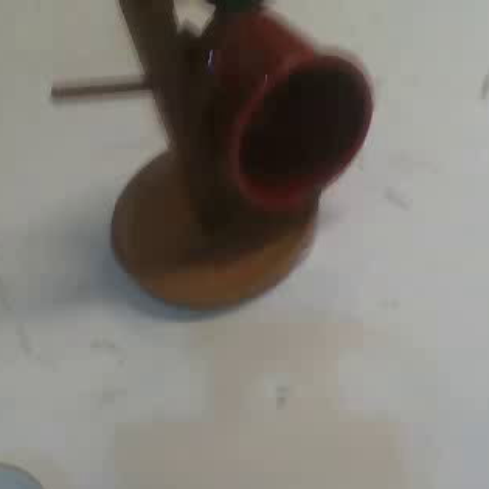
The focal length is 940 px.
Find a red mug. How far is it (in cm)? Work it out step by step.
Location: (292, 104)
Opposite edges: (212, 119), (372, 97)
Size in the image = √((372 - 212)² + (119 - 97)²) = 162 px
Actual size ≈ 10.0 cm
Distance = focal length × actual size / size in the image = 940 × 10.0 / 162 = 58.0 cm
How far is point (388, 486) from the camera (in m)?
0.531
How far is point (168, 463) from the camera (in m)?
0.579
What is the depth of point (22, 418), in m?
0.629
